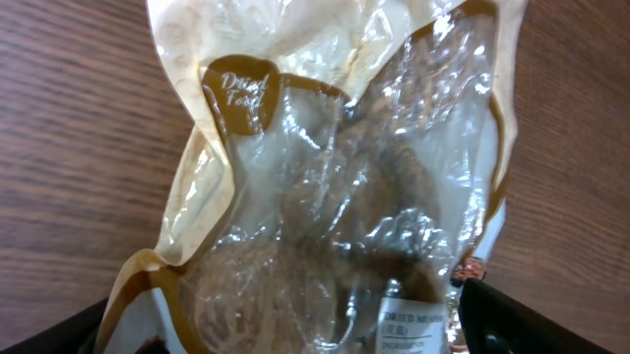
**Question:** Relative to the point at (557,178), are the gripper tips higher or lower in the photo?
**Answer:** lower

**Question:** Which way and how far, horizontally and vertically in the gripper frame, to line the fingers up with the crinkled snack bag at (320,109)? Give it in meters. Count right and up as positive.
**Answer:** [0.003, 0.047]

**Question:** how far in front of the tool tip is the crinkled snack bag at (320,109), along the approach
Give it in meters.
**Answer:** 0.032

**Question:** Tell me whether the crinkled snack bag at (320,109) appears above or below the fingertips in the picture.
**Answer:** above

